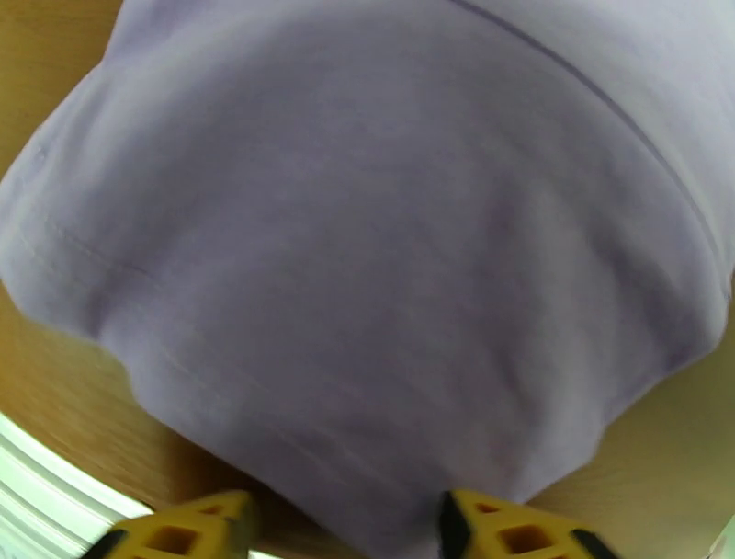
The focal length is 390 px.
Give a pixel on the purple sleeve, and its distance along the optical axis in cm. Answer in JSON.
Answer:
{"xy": [368, 229], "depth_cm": 7.4}

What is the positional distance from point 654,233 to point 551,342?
4.6 cm

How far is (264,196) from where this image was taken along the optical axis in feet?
0.231

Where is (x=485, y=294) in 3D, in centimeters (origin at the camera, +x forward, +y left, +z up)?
(8.0, -2.7, 0.2)

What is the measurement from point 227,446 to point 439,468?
2.09 inches

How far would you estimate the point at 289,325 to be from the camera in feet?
0.254

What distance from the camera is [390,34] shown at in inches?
2.49

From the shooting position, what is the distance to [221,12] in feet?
0.191

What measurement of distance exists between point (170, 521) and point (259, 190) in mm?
71

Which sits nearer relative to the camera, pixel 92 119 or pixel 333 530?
pixel 92 119

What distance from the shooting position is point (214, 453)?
0.084 m

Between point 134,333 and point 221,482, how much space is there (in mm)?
44

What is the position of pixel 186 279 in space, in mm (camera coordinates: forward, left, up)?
(73, 35, 5)

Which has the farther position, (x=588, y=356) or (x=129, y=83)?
(x=588, y=356)

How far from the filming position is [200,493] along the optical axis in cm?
8.9

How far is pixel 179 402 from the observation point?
3.14 inches

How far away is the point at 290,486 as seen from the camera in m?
0.089
